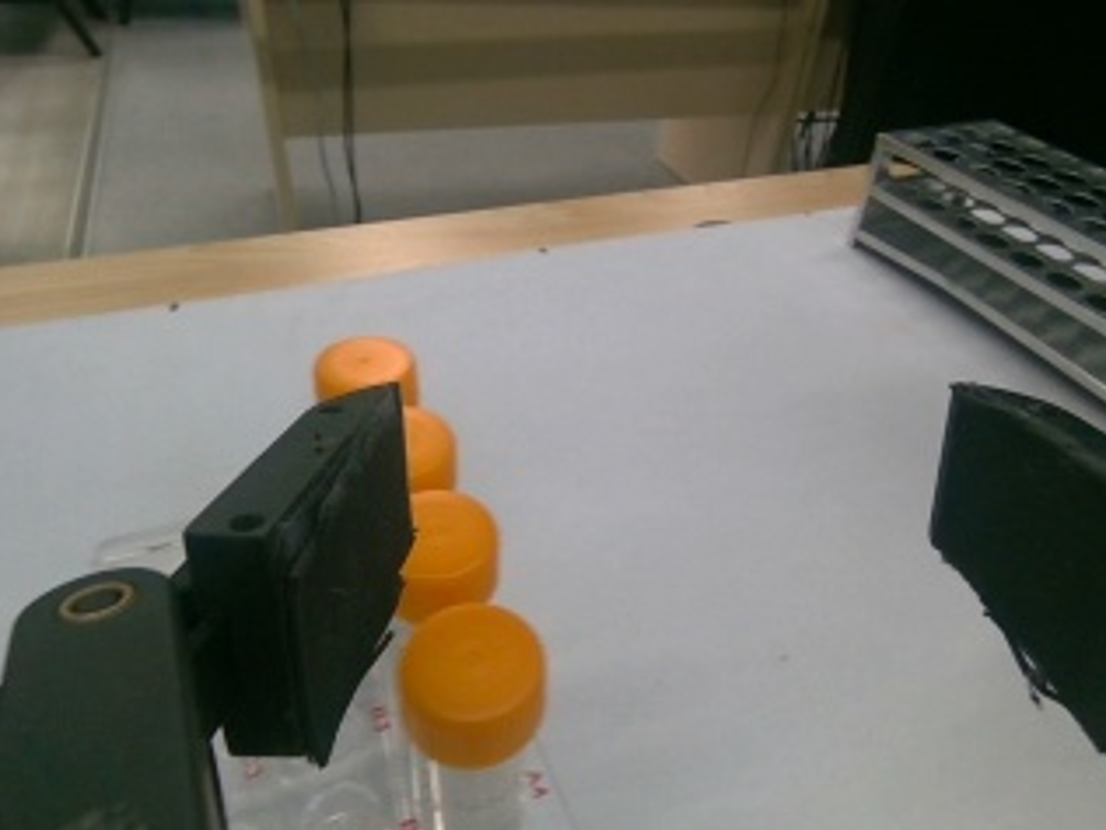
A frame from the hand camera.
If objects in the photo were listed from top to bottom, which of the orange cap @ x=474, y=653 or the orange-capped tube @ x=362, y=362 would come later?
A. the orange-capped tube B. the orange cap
B
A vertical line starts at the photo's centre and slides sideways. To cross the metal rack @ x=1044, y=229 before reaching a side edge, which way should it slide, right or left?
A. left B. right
B
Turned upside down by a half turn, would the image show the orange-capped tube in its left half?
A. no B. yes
A
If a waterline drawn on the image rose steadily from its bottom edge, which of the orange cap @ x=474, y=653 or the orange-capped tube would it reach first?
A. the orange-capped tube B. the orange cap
B
